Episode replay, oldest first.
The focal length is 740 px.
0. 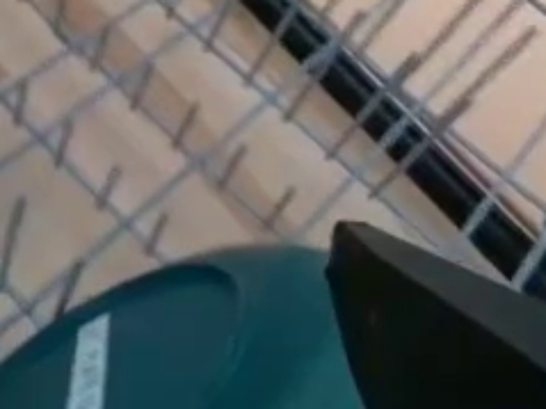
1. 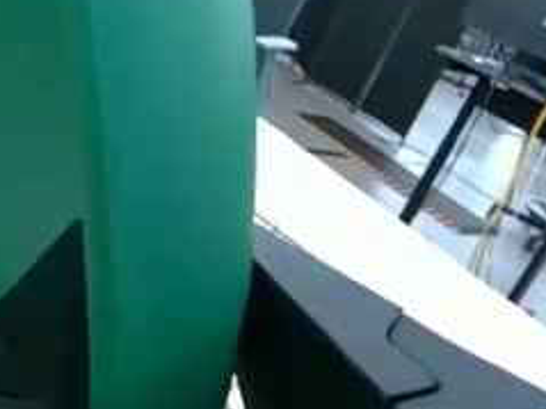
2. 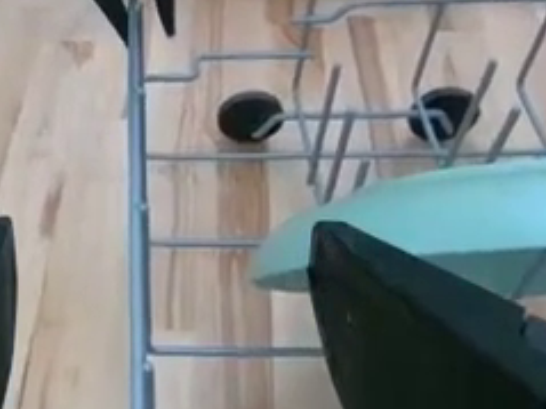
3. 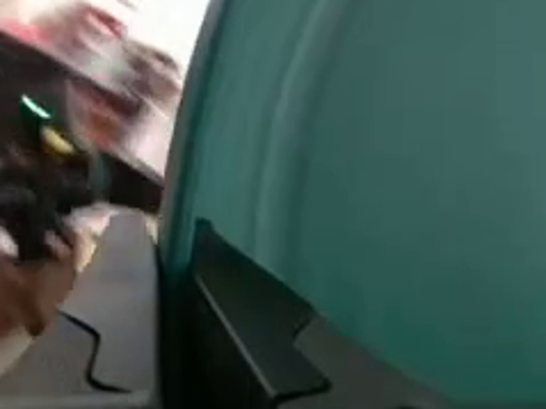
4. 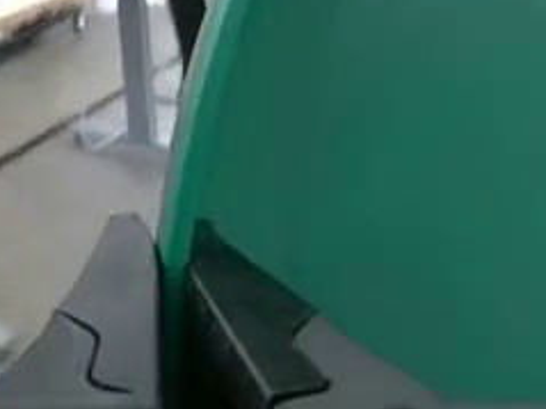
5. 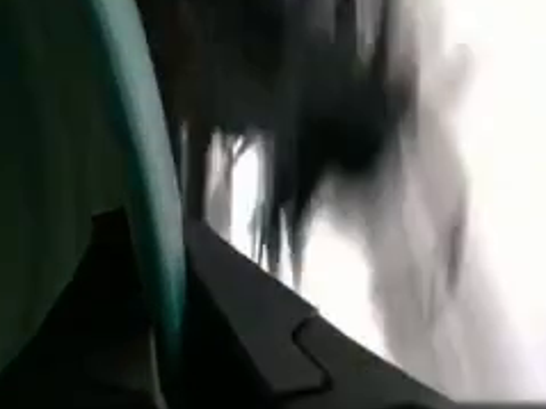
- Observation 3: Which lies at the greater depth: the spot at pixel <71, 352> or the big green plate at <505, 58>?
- My answer is the big green plate at <505, 58>.
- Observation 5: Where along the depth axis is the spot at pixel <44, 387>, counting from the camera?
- That's 6.0cm.
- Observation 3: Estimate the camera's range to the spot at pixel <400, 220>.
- That's 15.5cm.
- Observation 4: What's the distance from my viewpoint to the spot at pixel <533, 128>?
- 15.0cm or so.
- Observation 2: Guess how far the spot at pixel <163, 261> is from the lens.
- Somewhere near 45.3cm.
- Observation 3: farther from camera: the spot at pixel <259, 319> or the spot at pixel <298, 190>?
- The spot at pixel <298, 190> is the farther one.
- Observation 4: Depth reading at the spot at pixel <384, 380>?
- It's about 6.8cm away.
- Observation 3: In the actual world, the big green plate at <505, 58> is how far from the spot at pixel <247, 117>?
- ~6.0cm
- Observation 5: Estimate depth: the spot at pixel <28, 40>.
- About 11.4cm from the camera.
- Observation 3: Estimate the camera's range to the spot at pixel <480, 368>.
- It's roughly 17.3cm from the lens.
